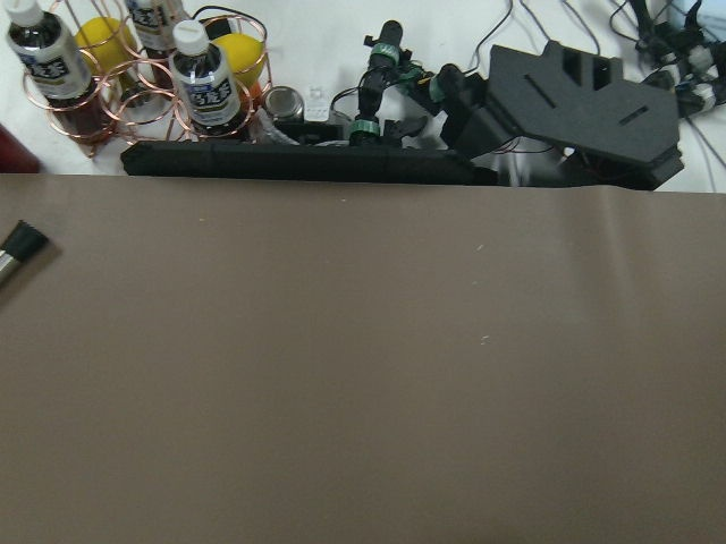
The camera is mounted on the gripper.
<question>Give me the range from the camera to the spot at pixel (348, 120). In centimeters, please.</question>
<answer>71.1 centimeters, roughly.</answer>
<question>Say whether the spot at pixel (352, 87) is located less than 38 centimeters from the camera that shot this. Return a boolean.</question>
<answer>False</answer>
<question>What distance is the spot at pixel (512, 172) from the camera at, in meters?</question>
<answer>It's about 0.698 meters away.</answer>
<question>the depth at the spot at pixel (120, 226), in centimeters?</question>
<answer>57.3 centimeters, roughly.</answer>
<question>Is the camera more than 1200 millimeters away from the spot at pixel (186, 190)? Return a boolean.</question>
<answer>False</answer>
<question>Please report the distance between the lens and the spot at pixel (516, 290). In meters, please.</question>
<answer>Depth: 0.586 meters.</answer>
